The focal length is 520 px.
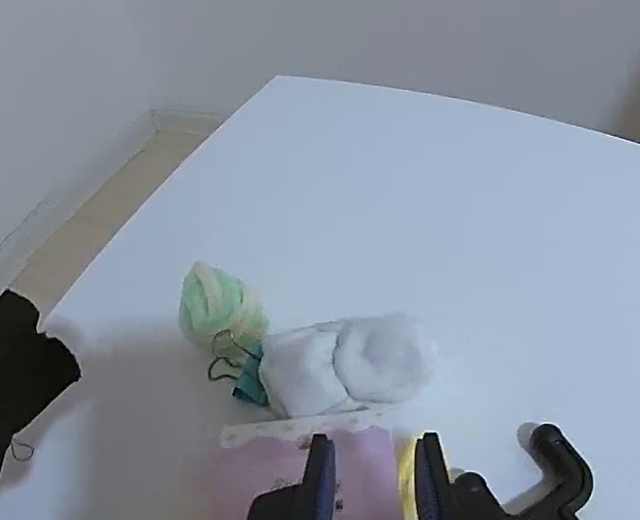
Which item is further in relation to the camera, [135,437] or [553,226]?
[553,226]

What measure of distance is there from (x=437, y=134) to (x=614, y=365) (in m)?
0.20

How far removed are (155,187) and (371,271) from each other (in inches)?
41.27

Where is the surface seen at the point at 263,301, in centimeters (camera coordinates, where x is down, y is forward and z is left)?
(2.0, 25.8, 2.8)

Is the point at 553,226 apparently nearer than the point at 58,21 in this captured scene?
Yes

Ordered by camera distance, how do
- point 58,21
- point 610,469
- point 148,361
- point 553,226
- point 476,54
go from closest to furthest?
1. point 610,469
2. point 148,361
3. point 553,226
4. point 476,54
5. point 58,21

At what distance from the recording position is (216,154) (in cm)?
35.7

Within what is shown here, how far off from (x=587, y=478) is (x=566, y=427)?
30 mm

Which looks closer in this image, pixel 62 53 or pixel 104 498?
pixel 104 498

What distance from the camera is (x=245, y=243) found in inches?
11.35

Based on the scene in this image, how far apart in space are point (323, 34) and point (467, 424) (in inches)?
37.02

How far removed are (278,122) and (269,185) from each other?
7.7 cm

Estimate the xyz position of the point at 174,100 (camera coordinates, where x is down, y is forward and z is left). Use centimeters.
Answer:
(-42.1, 128.9, 38.4)

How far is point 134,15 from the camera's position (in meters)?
1.14

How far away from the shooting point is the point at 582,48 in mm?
758

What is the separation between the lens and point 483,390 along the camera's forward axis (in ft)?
0.68

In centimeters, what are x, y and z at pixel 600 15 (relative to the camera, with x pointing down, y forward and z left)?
(-41.9, 70.2, -44.3)

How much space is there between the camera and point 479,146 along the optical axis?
33.1 cm

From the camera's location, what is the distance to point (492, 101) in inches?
36.03

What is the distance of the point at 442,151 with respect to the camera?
0.33 metres

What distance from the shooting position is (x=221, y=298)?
0.21 metres

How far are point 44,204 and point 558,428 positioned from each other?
1218 millimetres

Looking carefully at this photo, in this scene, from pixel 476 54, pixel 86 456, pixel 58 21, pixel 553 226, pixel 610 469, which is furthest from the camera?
pixel 58 21
